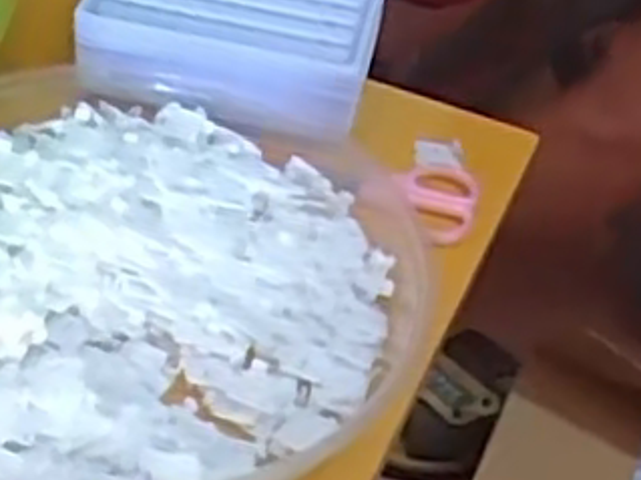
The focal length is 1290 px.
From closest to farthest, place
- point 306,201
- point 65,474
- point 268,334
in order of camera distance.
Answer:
point 65,474 < point 268,334 < point 306,201

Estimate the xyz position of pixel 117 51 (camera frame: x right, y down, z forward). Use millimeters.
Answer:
(-91, -85, 575)

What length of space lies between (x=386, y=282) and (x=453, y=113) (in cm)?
15.9

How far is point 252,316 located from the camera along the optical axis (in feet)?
1.617

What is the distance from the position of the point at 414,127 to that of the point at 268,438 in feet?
0.762

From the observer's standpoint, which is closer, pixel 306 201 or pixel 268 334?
pixel 268 334

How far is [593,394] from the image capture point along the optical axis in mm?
969

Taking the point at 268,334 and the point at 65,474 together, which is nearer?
the point at 65,474

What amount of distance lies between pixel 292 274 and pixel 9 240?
0.365ft

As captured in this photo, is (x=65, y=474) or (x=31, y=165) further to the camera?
(x=31, y=165)

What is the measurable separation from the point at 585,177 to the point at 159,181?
52.7 cm

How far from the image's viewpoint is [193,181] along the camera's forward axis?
21.10 inches

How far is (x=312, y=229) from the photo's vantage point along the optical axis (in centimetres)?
53.0

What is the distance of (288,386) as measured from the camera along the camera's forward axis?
0.475 m

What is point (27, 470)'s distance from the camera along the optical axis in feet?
1.399

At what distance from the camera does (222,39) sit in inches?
23.01

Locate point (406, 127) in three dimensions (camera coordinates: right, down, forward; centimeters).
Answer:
(4.3, -5.6, 64.5)

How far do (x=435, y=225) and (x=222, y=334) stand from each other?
0.410ft

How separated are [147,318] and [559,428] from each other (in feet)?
1.792

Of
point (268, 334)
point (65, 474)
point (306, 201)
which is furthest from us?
point (306, 201)

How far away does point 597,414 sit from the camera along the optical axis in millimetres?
964

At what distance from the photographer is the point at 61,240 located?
1.607ft

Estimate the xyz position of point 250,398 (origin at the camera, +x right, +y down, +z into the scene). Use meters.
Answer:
(-0.026, 0.058, 0.469)
